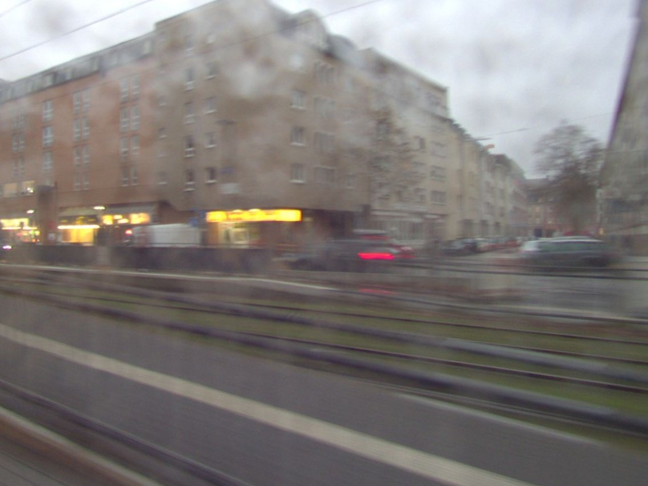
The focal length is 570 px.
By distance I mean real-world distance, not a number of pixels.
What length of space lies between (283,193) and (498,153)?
1726cm

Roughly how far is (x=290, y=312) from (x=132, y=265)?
32.3ft

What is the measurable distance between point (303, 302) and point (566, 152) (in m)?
46.9

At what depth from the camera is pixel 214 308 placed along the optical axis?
1236 cm

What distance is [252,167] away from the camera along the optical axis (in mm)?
41591

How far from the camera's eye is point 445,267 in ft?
45.1

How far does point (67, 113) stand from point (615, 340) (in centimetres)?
5748

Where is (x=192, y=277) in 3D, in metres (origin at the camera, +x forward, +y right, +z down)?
(16.09, -3.79, 0.98)

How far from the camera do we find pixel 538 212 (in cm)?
2730

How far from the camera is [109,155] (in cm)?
5171

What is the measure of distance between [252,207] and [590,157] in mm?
31125

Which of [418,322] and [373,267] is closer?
[418,322]

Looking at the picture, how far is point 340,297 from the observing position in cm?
1275

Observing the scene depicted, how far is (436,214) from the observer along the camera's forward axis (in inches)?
2705

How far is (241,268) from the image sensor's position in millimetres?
16852

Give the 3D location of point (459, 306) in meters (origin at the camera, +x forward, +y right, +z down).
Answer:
(12.64, 2.78, 1.27)

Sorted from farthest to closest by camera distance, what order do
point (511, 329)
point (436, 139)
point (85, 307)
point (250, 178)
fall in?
point (436, 139)
point (250, 178)
point (85, 307)
point (511, 329)

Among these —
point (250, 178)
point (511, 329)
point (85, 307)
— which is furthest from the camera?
point (250, 178)

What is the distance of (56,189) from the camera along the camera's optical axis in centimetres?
5897

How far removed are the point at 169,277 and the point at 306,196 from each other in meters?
28.1

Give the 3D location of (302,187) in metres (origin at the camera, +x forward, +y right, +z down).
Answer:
(43.15, -1.72, -4.04)

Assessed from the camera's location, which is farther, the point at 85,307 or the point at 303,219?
the point at 303,219

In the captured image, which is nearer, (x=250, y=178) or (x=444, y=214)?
(x=250, y=178)
